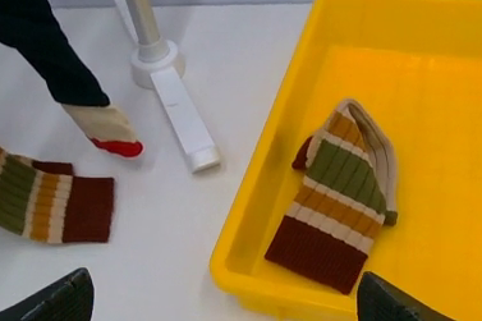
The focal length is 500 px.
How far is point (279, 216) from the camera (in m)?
0.42
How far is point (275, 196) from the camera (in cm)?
43.2
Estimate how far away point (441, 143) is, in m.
0.46
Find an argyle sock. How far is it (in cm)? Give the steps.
Location: (342, 205)
Endpoints: (306, 275), (375, 123)
Apparent size = sqrt((375 - 306)^2 + (275 - 123)^2) = 167 px
Actual size: about 13.9 cm
Depth = focal length * actual size / apparent size = 500 * 13.9 / 167 = 41.6 cm
